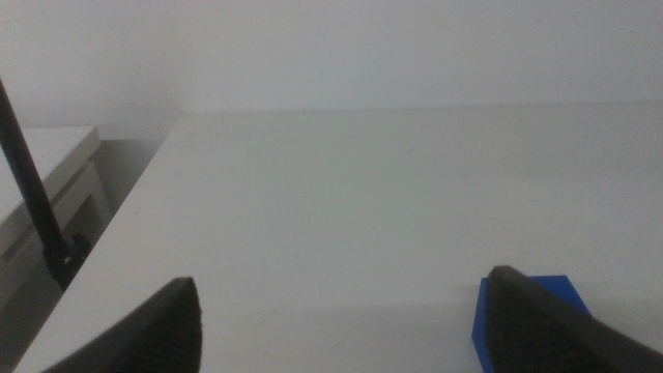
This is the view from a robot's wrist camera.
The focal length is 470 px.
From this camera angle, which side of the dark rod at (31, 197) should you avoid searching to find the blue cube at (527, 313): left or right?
left
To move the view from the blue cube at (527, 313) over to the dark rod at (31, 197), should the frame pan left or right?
left
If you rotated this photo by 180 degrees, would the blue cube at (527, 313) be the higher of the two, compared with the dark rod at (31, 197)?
yes
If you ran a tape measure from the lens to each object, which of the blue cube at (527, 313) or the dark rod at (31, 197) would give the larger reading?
the dark rod
